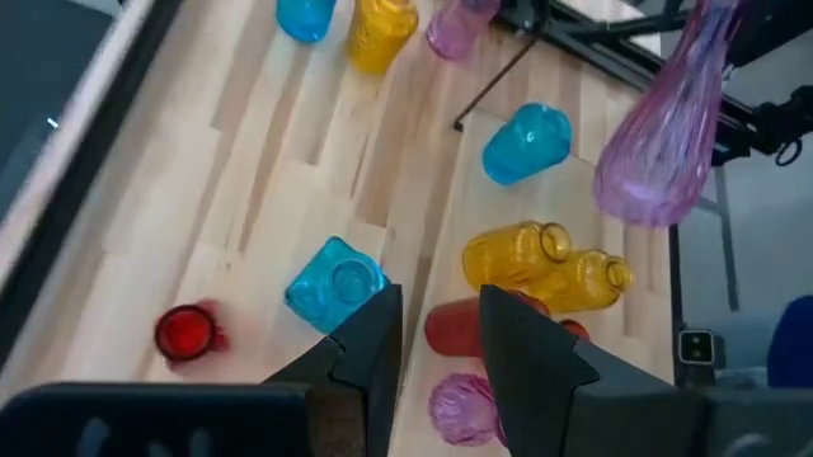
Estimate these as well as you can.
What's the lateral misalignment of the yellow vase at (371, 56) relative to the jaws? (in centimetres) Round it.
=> Taken left-right from the claw, the yellow vase at (371, 56) is located 6 cm to the left.
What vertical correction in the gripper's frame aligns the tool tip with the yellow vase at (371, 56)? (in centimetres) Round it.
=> In the end effector's frame, the vertical correction needed to align with the yellow vase at (371, 56) is 9 cm up.
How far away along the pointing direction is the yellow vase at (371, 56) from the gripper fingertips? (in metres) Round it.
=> Measured along the approach axis, the fingertips are short of the yellow vase at (371, 56) by 0.43 m.
